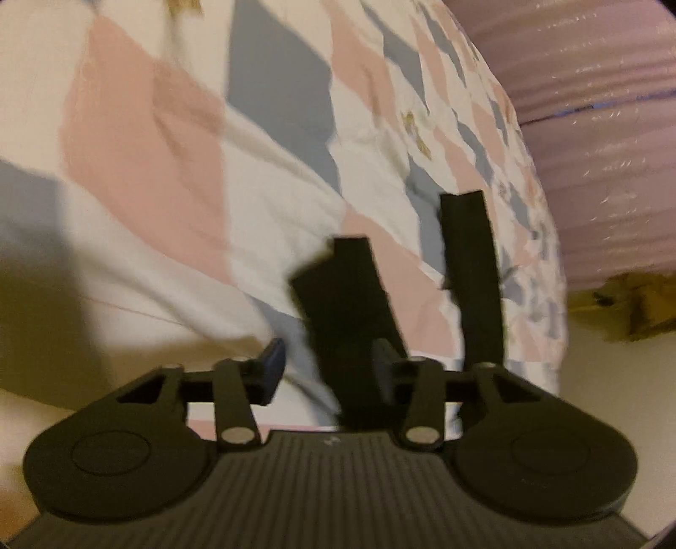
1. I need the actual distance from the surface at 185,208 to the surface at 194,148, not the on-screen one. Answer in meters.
0.046 m
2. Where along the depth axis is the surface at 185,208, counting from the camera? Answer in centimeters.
19.3 cm
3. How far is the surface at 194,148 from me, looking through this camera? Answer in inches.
7.8 in
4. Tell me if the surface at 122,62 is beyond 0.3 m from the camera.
No
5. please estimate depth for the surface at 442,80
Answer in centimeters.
51.9 cm
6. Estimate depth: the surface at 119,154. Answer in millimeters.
159 mm
